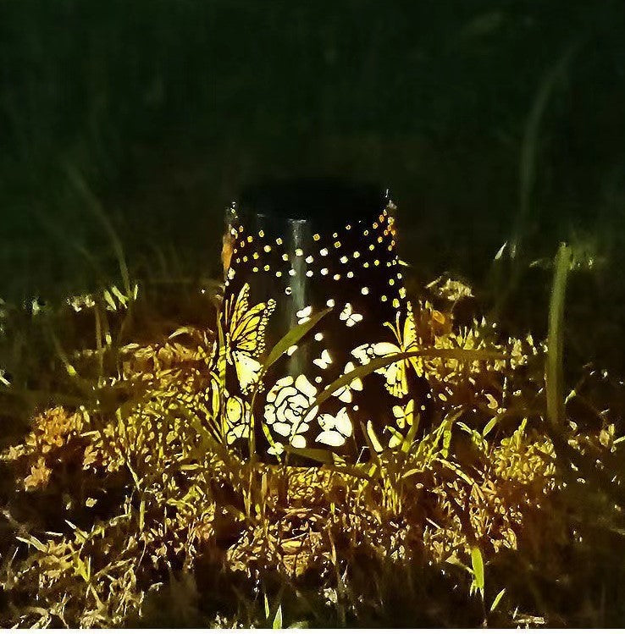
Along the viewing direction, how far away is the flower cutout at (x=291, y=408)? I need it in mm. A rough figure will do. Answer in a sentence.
The camera sees the flower cutout at (x=291, y=408) at a depth of 924 millimeters.
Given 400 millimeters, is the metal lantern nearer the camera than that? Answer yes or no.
No
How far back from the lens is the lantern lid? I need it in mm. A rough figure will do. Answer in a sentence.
The lantern lid lies at roughly 915 millimeters from the camera.
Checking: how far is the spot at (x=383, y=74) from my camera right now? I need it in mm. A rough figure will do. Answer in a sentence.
The camera depth at the spot at (x=383, y=74) is 941 millimeters.
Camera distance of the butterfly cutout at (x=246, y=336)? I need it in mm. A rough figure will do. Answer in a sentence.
The estimated depth of the butterfly cutout at (x=246, y=336) from the camera is 929 millimeters.
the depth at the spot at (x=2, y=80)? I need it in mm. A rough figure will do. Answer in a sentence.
The distance from the camera to the spot at (x=2, y=80) is 936 millimeters.
